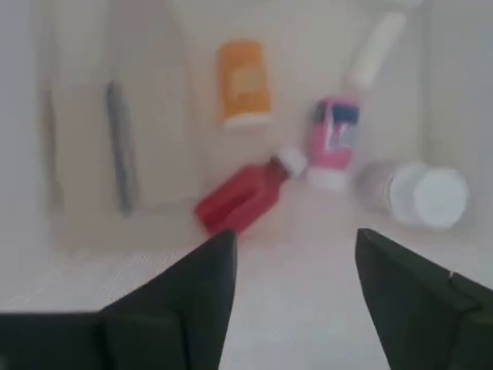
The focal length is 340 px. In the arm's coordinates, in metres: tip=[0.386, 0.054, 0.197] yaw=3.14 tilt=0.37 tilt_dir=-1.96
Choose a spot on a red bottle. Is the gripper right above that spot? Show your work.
Red bottle: at (243, 193)
Where the gripper would land: (245, 202)
Offset right in the picture ≈ 0.000 m
Offset up in the picture ≈ 0.007 m
Picture right, in the arm's axes = (cos(yaw), sin(yaw)) = (cos(3.14), sin(3.14)) = (-1.000, 0.002)
Picture up, in the arm's axes = (-sin(yaw), cos(yaw)) = (-0.002, -1.000)
Move = offset right × picture right + offset up × picture up = 0.000 × (-1.000, 0.002) + 0.007 × (-0.002, -1.000) = (0.000, -0.007) m
Target = tip + move = (0.386, 0.054) + (0.000, -0.007) = (0.386, 0.047) m
Length of the move = √(0.000² + (-0.007)²) = 0.007 m
Lined up (within 0.02 m)? 0.007 < 0.02, so yes
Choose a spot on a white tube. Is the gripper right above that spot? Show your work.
White tube: at (375, 51)
Where the gripper would land: (245, 202)
Offset right in the picture ≈ 0.123 m
Offset up in the picture ≈ 0.138 m
Picture right, in the arm's axes = (cos(yaw), sin(yaw)) = (cos(3.14), sin(3.14)) = (-1.000, 0.002)
Picture up, in the arm's axes = (-sin(yaw), cos(yaw)) = (-0.002, -1.000)
Move = offset right × picture right + offset up × picture up = 0.123 × (-1.000, 0.002) + 0.138 × (-0.002, -1.000) = (-0.123, -0.138) m
Target = tip + move = (0.386, 0.054) + (-0.123, -0.138) = (0.263, -0.084) m
Length of the move = √((-0.123)² + (-0.138)²) = 0.185 m
Lined up (within 0.02 m)? 0.185 ≥ 0.02, so no
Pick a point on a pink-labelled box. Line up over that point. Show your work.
Pink-labelled box: at (331, 134)
Where the gripper would land: (245, 202)
Offset right in the picture ≈ 0.075 m
Offset up in the picture ≈ 0.059 m
Picture right, in the arm's axes = (cos(yaw), sin(yaw)) = (cos(3.14), sin(3.14)) = (-1.000, 0.002)
Picture up, in the arm's axes = (-sin(yaw), cos(yaw)) = (-0.002, -1.000)
Move = offset right × picture right + offset up × picture up = 0.075 × (-1.000, 0.002) + 0.059 × (-0.002, -1.000) = (-0.075, -0.059) m
Target = tip + move = (0.386, 0.054) + (-0.075, -0.059) = (0.311, -0.005) m
Length of the move = √((-0.075)² + (-0.059)²) = 0.095 m
Lined up to begin with (within 0.02 m)? 0.095 ≥ 0.02, so no
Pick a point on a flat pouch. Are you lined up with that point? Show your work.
Flat pouch: at (120, 134)
Where the gripper would land: (245, 202)
Offset right in the picture ≈ -0.104 m
Offset up in the picture ≈ 0.058 m
Picture right, in the arm's axes = (cos(yaw), sin(yaw)) = (cos(3.14), sin(3.14)) = (-1.000, 0.002)
Picture up, in the arm's axes = (-sin(yaw), cos(yaw)) = (-0.002, -1.000)
Move = offset right × picture right + offset up × picture up = -0.104 × (-1.000, 0.002) + 0.058 × (-0.002, -1.000) = (0.104, -0.058) m
Target = tip + move = (0.386, 0.054) + (0.104, -0.058) = (0.490, -0.004) m
Length of the move = √(0.104² + (-0.058)²) = 0.119 m
Lined up (within 0.02 m)? 0.119 ≥ 0.02, so no
